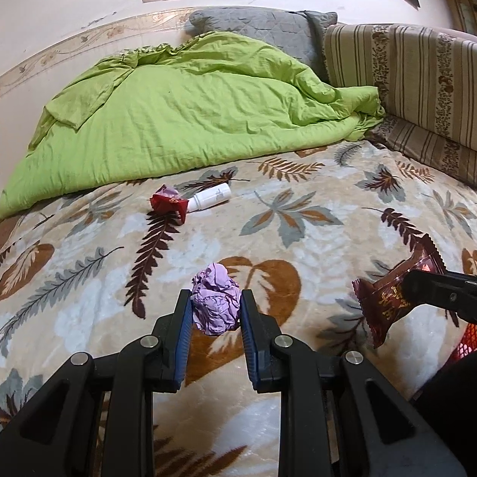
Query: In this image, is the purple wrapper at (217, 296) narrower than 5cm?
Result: yes
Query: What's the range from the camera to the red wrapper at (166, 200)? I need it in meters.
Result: 0.337m
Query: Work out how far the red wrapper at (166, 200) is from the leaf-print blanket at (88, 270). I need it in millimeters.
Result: 155mm
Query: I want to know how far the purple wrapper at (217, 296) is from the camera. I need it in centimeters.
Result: 10.6cm
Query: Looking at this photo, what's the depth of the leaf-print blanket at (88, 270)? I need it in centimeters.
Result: 29.5cm
